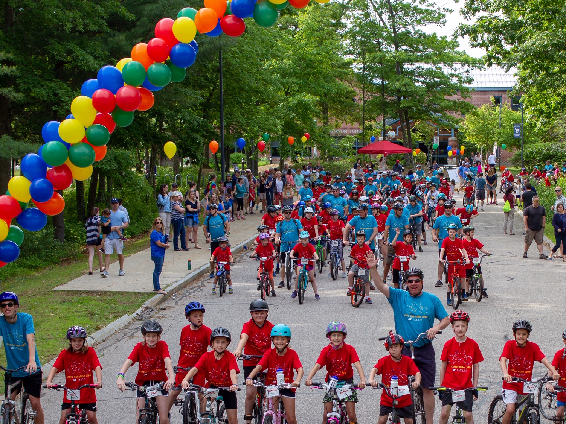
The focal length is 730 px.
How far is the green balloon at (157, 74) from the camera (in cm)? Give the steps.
Edge pixels: (146, 74), (171, 74)
Real span ≈ 31.1 cm
Span in the image = 171 − 146 = 25 px
Depth = focal length × real span ÷ span in the image = 730 × 31.1 ÷ 25 = 908.1 cm
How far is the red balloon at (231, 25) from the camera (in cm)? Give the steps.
Edge pixels: (220, 24), (245, 24)
Real span ≈ 33.3 cm
Span in the image = 245 − 220 = 25 px
Depth = focal length × real span ÷ span in the image = 730 × 33.3 ÷ 25 = 972.4 cm
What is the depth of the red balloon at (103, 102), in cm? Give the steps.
Edge pixels: (103, 88), (103, 113)
Real span ≈ 30.0 cm
Span in the image = 113 − 88 = 25 px
Depth = focal length × real span ÷ span in the image = 730 × 30.0 ÷ 25 = 876.0 cm
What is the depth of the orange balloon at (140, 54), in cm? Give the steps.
Edge pixels: (132, 48), (153, 62)
Real span ≈ 32.2 cm
Span in the image = √((153 − 132)² + (62 − 48)²) = 25 px
Depth = focal length × real span ÷ span in the image = 730 × 32.2 ÷ 25 = 940.2 cm
